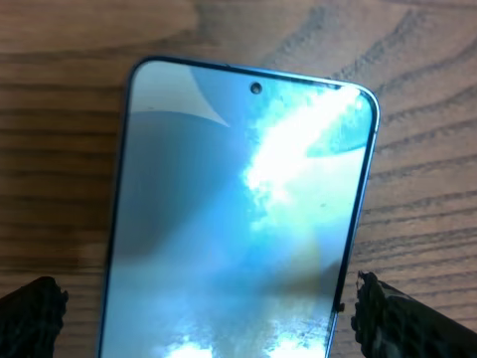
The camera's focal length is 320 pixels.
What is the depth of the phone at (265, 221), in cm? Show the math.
Physical size ≈ 7.5 cm
Edge pixels: (114, 204), (354, 232)
Size in the image = √((354 - 114)² + (232 - 204)²) = 242 px
Distance from the camera = focal length × physical size / size in the image = 320 × 7.5 / 242 = 9.9 cm
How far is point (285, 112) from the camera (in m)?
0.096
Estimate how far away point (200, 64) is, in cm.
9.4
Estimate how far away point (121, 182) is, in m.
0.098
